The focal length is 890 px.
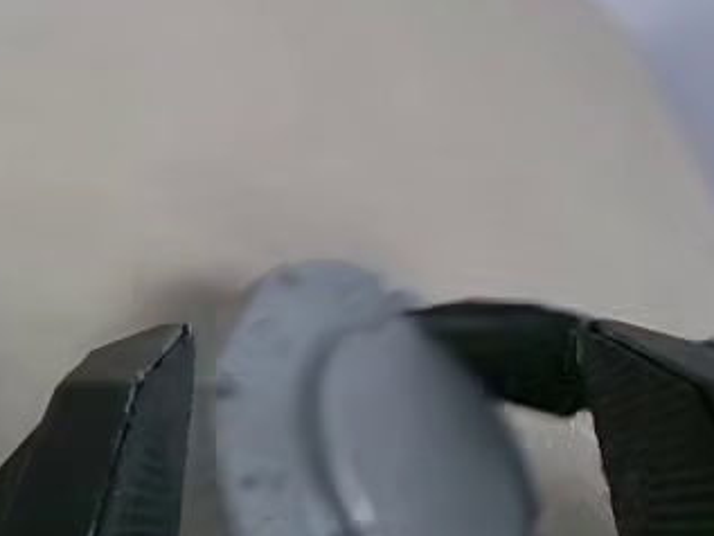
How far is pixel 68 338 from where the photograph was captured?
0.17m

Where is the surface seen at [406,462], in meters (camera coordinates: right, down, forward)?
(0.009, 0.037, 0.169)

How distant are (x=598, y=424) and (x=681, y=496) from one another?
0.03 metres

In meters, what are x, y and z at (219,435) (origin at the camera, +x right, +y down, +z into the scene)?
(-0.022, 0.027, 0.140)

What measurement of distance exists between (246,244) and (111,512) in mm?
168

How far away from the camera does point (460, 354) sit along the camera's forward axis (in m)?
0.20

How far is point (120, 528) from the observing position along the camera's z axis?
0.221ft

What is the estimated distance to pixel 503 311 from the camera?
0.670 feet

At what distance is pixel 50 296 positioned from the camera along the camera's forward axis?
0.572 ft

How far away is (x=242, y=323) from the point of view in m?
0.16

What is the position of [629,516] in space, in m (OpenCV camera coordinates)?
(0.027, 0.025, 0.092)

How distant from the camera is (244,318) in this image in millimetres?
160

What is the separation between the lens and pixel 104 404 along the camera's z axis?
0.07m

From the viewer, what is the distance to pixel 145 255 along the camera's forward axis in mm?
202
